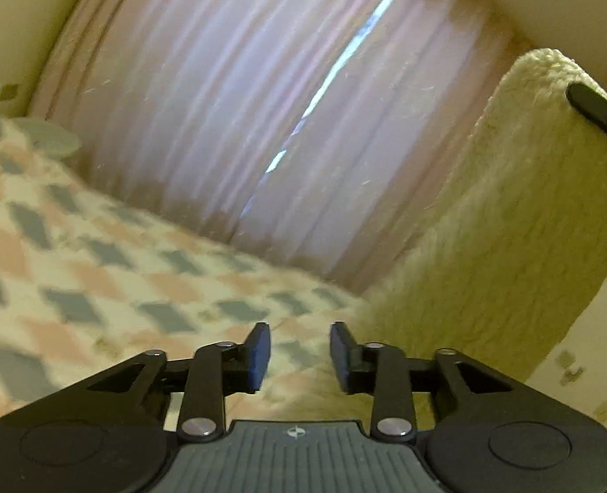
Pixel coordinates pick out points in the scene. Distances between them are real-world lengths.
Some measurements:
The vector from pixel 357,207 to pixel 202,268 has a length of 115 centimeters.
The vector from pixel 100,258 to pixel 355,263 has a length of 163 centimeters.
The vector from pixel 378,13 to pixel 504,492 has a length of 198 centimeters.
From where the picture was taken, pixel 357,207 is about 198 centimeters away.
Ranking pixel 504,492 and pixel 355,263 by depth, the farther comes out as pixel 355,263.
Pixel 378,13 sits 146 centimeters from the camera.
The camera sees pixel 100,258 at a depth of 82 centimeters.
